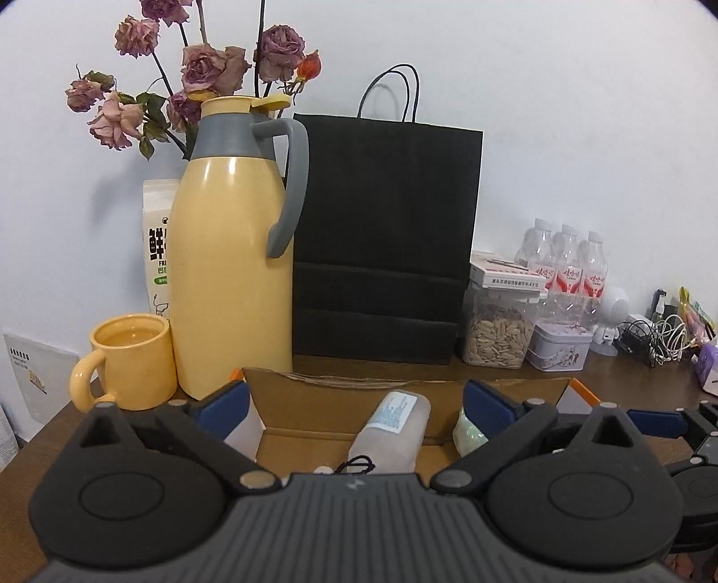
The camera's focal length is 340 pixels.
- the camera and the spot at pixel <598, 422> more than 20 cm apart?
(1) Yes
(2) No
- (2) No
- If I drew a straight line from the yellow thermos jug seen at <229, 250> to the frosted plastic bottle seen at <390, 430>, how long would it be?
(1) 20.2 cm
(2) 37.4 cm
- (1) 20.2 cm
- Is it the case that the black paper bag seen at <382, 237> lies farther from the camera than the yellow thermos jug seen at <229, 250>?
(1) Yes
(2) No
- (1) Yes
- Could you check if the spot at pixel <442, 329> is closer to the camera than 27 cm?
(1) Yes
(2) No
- (2) No
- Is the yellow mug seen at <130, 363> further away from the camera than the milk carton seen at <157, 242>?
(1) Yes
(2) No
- (2) No
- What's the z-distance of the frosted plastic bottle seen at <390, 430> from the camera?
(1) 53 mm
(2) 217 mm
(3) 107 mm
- (2) 217 mm
